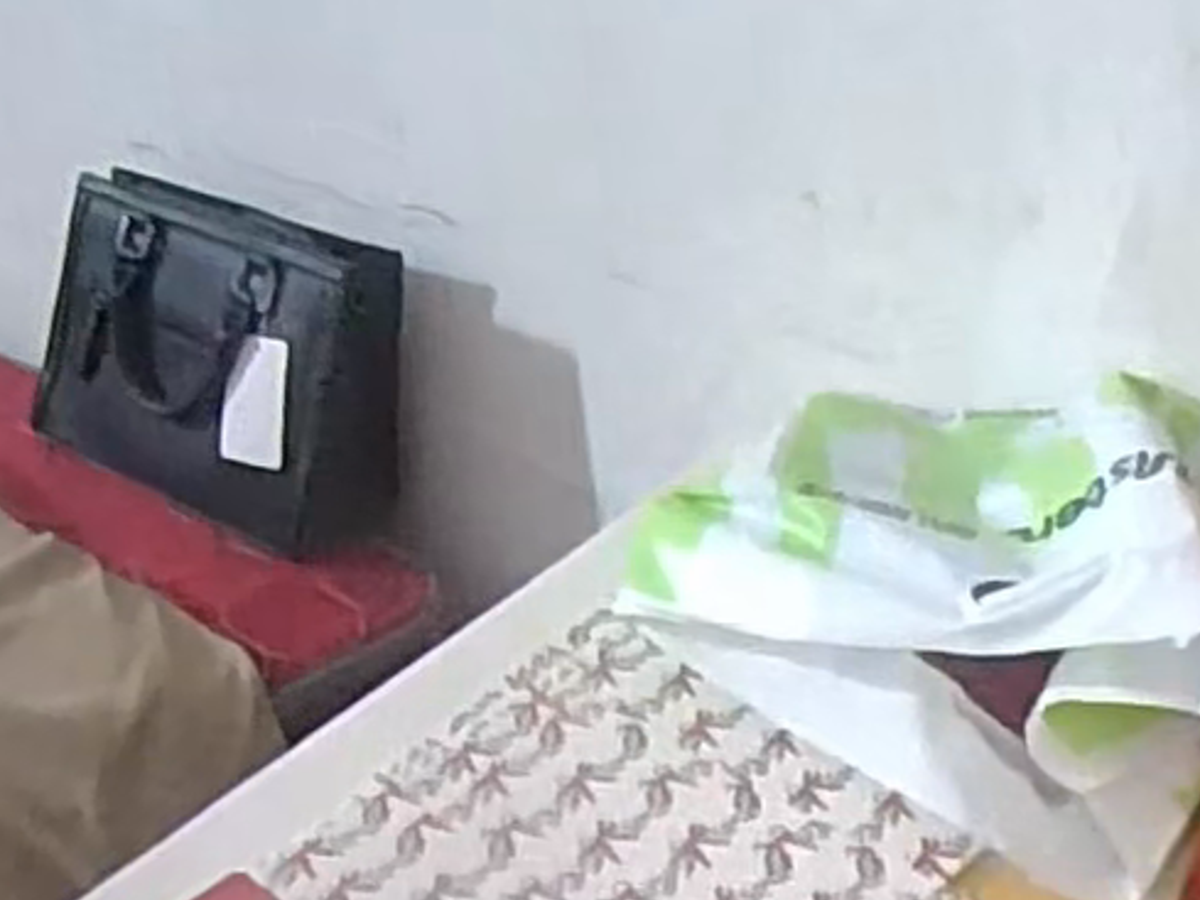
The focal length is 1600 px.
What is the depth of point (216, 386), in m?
1.046
